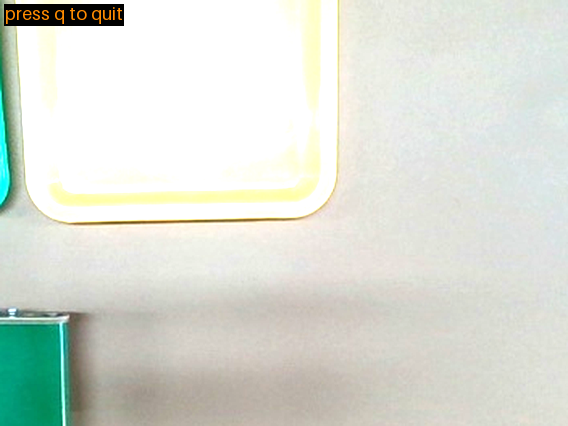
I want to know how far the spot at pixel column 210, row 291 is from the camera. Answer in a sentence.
That's 56.5 cm.
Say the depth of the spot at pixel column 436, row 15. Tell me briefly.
58.8 cm, roughly.
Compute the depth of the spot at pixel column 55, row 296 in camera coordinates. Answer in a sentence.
Its depth is about 54.5 cm.
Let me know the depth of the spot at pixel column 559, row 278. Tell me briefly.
Close to 61.3 cm.
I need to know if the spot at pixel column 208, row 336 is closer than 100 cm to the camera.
yep
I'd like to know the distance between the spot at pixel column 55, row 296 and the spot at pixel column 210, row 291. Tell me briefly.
Estimated: 14.2 cm.
